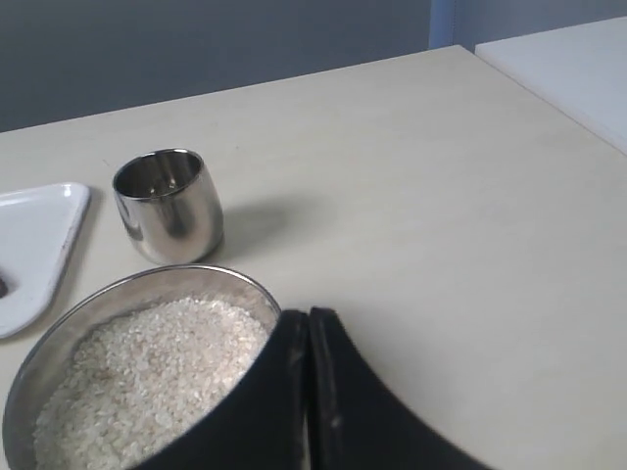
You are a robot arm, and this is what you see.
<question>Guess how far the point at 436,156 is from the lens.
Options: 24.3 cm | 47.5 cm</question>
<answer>47.5 cm</answer>
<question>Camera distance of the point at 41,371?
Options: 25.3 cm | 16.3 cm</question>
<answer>25.3 cm</answer>
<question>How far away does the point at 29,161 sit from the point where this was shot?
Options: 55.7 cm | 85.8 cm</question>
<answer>55.7 cm</answer>
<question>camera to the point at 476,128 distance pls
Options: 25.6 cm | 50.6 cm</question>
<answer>50.6 cm</answer>
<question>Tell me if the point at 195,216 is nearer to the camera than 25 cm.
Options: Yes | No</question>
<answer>No</answer>
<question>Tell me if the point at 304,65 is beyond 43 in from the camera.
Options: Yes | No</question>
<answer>No</answer>
